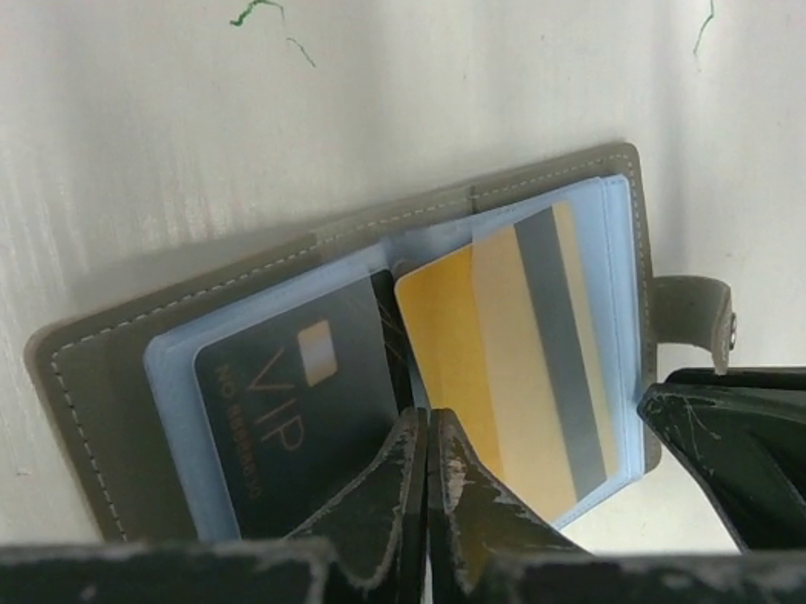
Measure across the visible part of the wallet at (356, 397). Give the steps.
Actual span ~ 16.2 cm
Edges: (77, 477), (729, 292)
Span in pixels = sqrt((729 - 77)**2 + (477 - 292)**2) = 678 px
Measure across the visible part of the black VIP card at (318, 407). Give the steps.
Actual span ~ 4.3 cm
Edges: (214, 437), (406, 382)
Span in pixels = sqrt((406 - 214)**2 + (437 - 382)**2) = 200 px
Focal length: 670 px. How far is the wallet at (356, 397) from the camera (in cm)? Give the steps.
Depth = focal length * actual span / span in pixels = 670 * 16.2 / 678 = 16.0 cm
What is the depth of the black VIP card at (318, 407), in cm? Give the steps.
Depth = focal length * actual span / span in pixels = 670 * 4.3 / 200 = 14.4 cm
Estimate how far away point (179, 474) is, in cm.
12.4
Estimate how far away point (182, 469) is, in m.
0.12
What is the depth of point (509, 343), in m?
0.16
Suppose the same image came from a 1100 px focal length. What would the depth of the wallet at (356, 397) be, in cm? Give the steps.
Depth = focal length * actual span / span in pixels = 1100 * 16.2 / 678 = 26.3 cm
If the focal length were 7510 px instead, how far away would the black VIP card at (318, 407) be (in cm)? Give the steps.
Depth = focal length * actual span / span in pixels = 7510 * 4.3 / 200 = 161.5 cm
